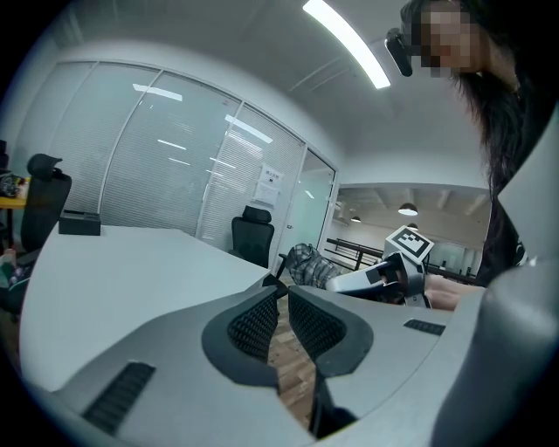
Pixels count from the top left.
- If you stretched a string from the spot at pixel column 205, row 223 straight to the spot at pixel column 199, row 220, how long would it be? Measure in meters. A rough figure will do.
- About 0.07 m, straight-line.
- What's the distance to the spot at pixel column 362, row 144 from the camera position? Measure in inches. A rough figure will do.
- Around 83 in.
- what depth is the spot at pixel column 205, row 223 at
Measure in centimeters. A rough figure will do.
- About 126 cm.
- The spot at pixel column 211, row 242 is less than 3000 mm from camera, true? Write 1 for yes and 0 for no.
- 1
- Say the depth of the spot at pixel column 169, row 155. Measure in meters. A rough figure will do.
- 0.94 m or so.
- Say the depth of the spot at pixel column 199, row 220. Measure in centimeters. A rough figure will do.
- It's about 121 cm away.
